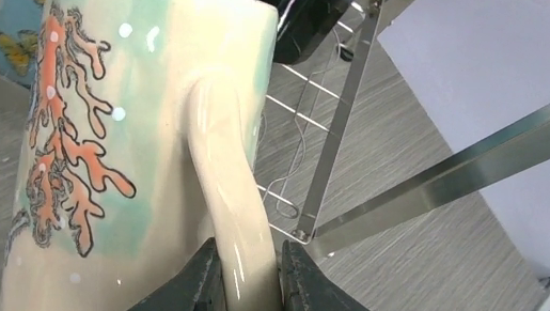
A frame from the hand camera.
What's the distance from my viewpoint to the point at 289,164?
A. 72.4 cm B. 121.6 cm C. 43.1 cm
C
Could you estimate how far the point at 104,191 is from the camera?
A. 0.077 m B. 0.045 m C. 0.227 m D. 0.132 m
D
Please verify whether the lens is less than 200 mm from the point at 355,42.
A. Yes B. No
B
